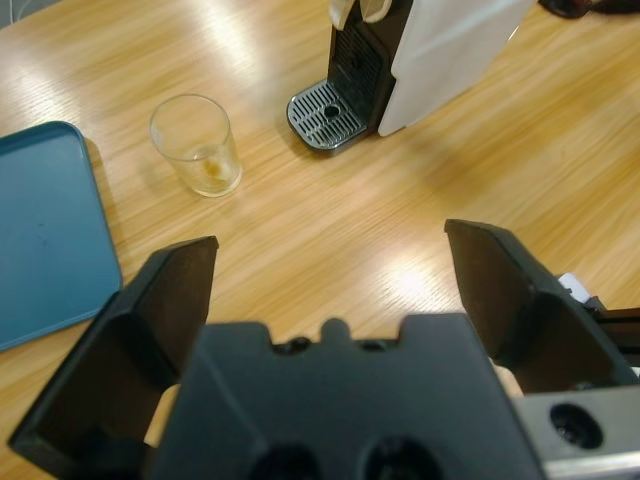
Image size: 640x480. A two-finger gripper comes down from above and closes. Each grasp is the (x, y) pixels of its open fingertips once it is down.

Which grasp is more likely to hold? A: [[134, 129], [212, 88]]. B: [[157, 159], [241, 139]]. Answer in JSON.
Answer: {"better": "B", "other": "slips"}

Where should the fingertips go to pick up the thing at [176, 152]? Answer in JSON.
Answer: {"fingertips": [[153, 158], [238, 123]]}

